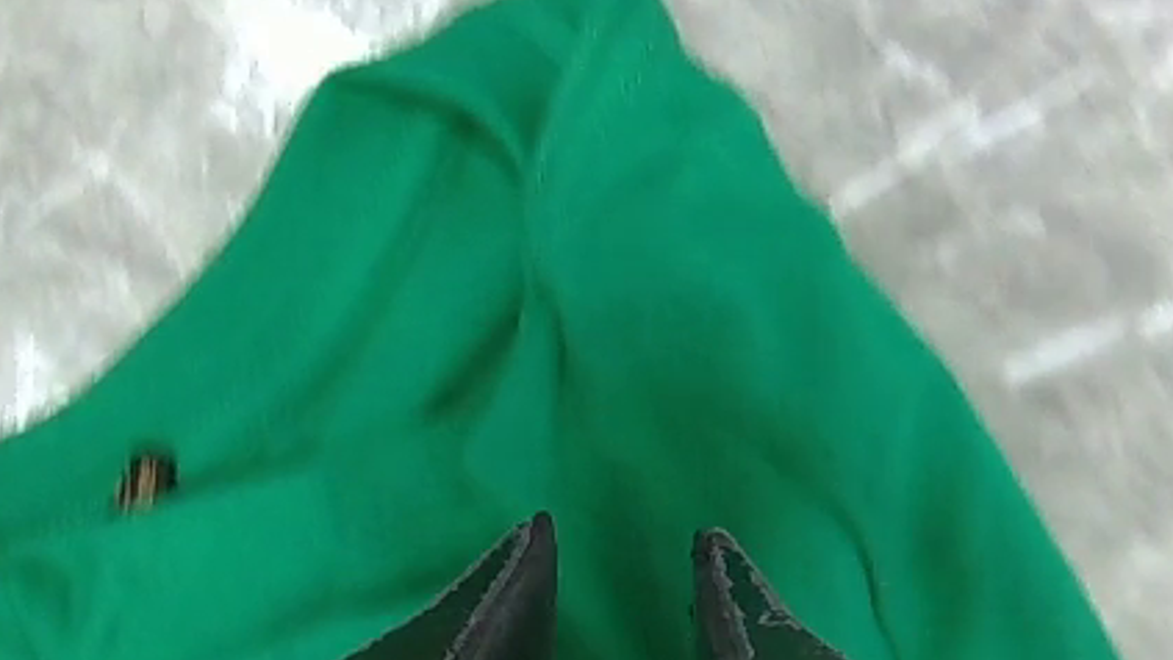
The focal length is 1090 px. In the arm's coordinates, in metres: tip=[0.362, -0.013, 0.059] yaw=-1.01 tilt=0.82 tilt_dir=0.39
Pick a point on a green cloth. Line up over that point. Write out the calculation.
Green cloth: pixel (531, 275)
Spot straight below the gripper: (595, 513)
Offset right in the picture ≈ -0.011 m
Offset up in the picture ≈ 0.040 m
Picture right, in the arm's axes = (cos(yaw), sin(yaw)) = (cos(-1.01), sin(-1.01)) = (0.532, -0.847)
Picture up, in the arm's axes = (-sin(yaw), cos(yaw)) = (0.847, 0.532)
Move = offset right × picture right + offset up × picture up = -0.011 × (0.532, -0.847) + 0.040 × (0.847, 0.532) = (0.028, 0.031) m
Target = tip + move = (0.362, -0.013) + (0.028, 0.031) = (0.390, 0.018) m
Distance to move = √(0.028² + 0.031²) = 0.042 m
Already lined up (within 0.02 m)? 0.042 ≥ 0.02, so no
